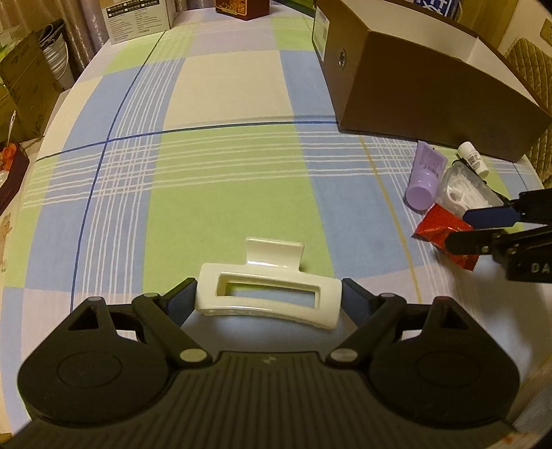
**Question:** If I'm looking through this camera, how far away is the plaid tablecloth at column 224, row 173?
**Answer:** 0.230 meters.

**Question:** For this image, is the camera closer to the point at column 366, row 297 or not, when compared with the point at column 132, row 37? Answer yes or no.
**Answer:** Yes.

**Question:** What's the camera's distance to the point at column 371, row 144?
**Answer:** 0.257 meters.

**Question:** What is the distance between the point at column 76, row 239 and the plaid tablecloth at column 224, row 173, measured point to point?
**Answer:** 0.157 meters.

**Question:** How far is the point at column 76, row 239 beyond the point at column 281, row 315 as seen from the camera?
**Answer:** 0.056 meters.

